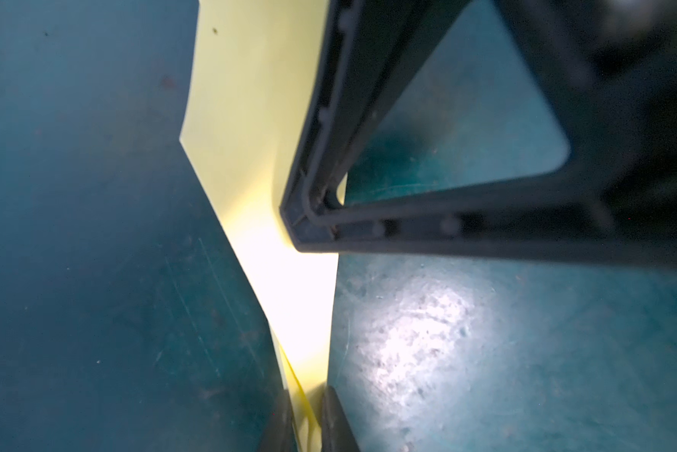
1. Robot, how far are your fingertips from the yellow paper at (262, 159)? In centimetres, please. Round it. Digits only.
8
